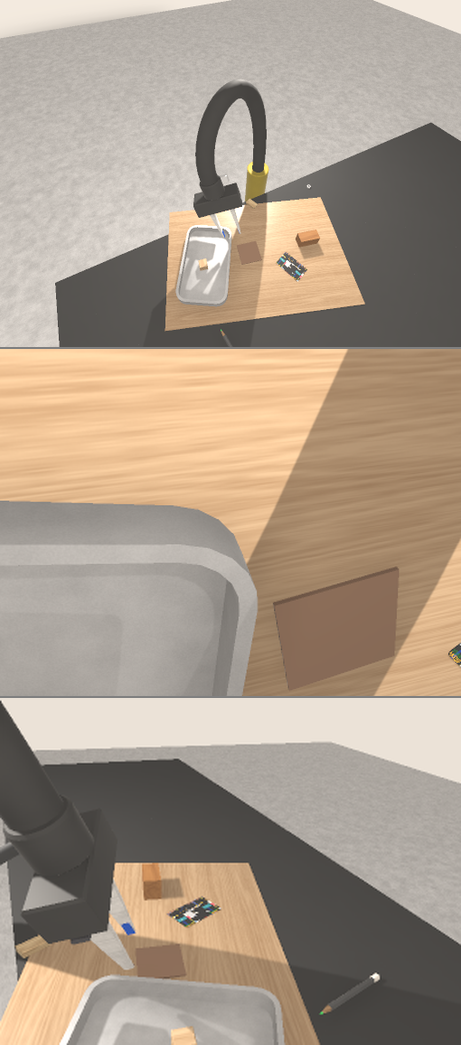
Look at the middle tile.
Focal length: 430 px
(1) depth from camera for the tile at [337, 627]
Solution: Roughly 0.228 meters from the viewpoint.
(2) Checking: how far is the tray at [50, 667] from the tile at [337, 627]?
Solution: My estimate is 0.140 meters.
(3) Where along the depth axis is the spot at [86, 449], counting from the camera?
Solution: Close to 0.162 meters.
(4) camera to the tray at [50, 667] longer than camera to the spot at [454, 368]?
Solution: yes
